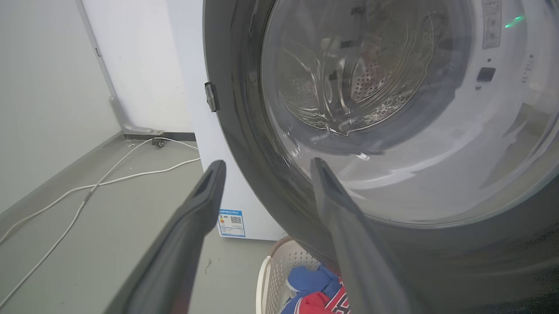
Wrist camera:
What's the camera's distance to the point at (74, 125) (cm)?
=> around 87 cm
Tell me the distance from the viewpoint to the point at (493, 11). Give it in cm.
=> around 29 cm
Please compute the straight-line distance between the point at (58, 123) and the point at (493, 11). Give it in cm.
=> around 128 cm
